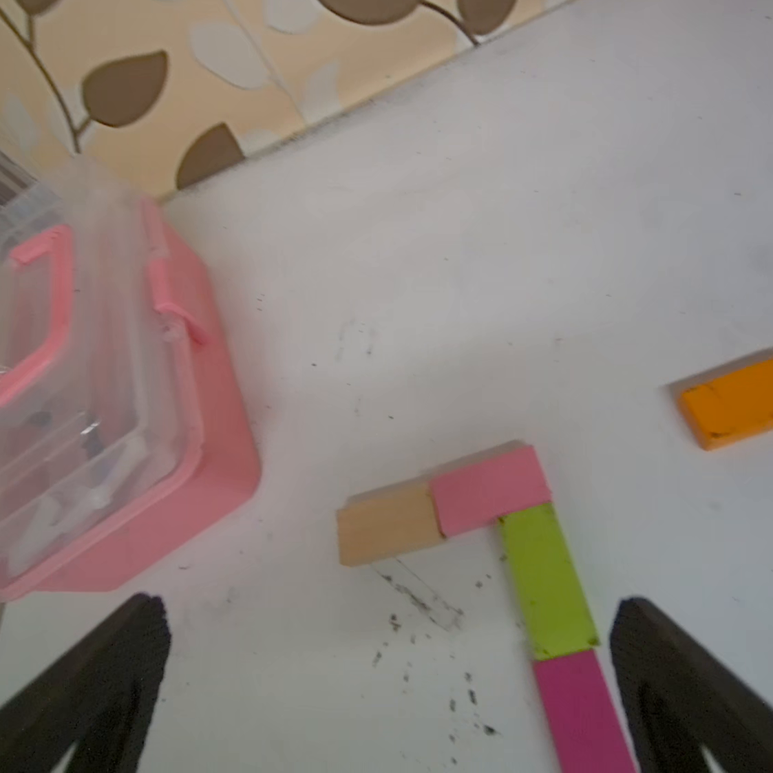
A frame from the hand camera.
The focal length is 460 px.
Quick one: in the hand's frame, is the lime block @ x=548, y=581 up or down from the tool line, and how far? 97 mm down
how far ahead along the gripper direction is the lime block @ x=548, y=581 86 mm
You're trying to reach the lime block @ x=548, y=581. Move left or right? Right
